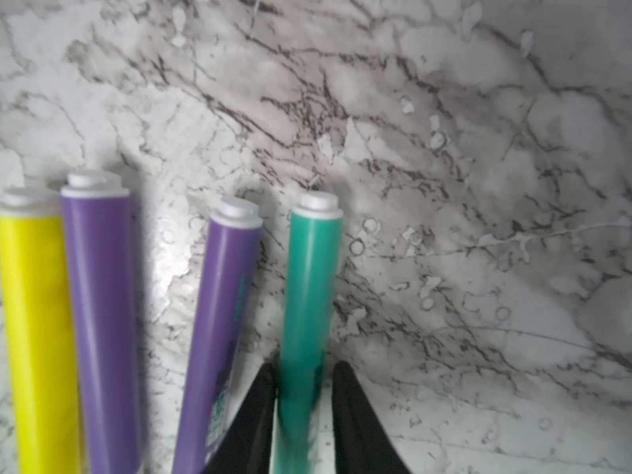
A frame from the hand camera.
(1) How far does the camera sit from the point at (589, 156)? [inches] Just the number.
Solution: 3.5
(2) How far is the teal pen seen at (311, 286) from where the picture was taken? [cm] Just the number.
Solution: 7.7
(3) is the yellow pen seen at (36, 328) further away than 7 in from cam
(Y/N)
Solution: N
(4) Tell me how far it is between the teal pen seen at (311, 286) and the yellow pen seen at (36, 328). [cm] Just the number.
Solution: 8.1
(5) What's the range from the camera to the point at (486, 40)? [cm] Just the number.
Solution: 7.9
